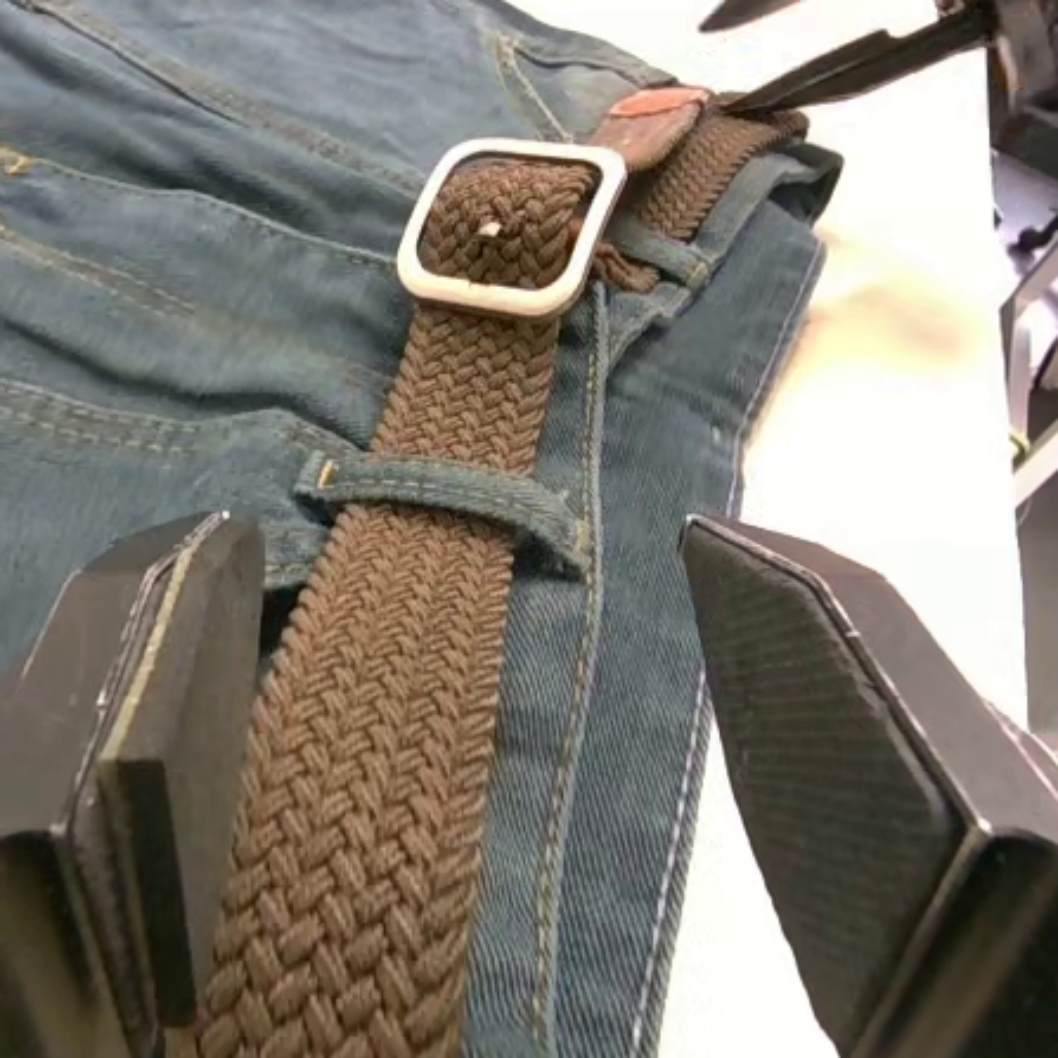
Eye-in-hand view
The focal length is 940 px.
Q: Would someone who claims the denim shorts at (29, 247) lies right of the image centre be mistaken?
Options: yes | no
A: yes
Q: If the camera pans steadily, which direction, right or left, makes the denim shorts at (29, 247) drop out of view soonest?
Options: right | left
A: right
